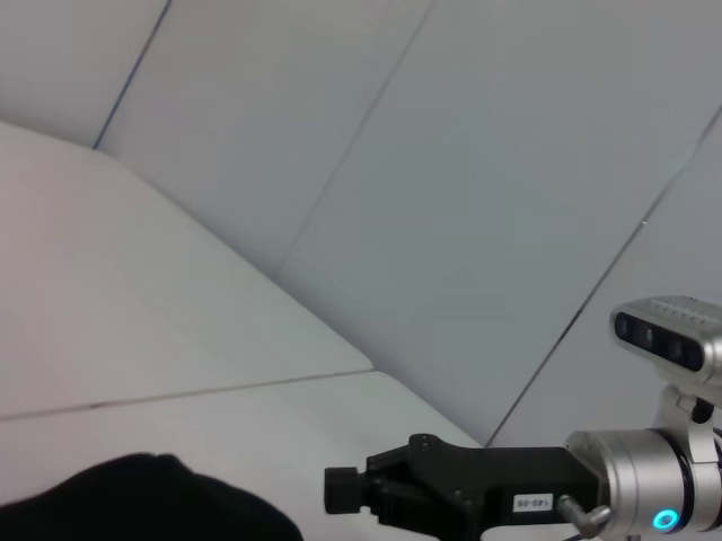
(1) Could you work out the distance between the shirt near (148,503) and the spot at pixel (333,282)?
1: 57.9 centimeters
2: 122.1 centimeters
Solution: 1
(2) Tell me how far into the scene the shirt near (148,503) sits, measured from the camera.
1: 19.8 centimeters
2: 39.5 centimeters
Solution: 2
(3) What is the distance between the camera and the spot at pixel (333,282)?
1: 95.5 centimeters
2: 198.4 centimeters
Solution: 1
